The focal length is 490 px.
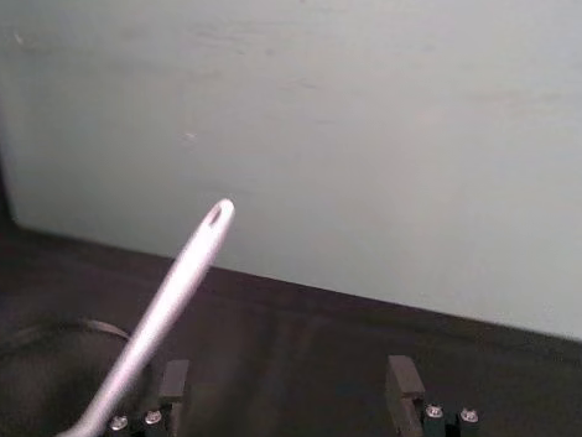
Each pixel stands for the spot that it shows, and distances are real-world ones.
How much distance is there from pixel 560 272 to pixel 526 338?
36.4cm

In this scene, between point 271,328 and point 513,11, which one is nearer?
point 271,328

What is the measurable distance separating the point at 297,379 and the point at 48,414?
0.177 m

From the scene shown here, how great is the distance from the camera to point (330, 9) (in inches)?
25.51

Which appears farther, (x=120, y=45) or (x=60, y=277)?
(x=120, y=45)

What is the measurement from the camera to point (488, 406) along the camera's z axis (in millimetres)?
355

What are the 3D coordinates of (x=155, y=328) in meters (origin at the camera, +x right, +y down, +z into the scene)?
(-0.064, 0.052, 0.228)

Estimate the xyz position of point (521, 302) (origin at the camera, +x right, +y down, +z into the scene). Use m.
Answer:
(0.345, 0.125, 0.761)

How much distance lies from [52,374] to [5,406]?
1.02 inches

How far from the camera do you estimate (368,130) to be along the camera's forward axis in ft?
2.310

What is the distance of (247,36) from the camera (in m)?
0.691

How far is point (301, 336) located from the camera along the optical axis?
409 mm

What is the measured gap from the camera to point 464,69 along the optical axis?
63.9 centimetres

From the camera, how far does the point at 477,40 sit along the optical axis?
620 mm

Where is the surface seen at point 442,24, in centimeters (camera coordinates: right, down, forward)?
(19.3, -24.8, 62.2)

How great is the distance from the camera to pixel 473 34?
0.618 m

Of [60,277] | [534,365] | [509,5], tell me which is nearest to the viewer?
[534,365]

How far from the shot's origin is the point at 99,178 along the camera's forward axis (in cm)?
86.8

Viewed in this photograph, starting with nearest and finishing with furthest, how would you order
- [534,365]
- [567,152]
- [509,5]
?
1. [534,365]
2. [509,5]
3. [567,152]

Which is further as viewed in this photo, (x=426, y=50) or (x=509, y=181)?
(x=509, y=181)

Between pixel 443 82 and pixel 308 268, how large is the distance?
0.364 m

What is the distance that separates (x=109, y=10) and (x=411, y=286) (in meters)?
0.646

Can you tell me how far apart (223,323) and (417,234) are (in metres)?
0.422
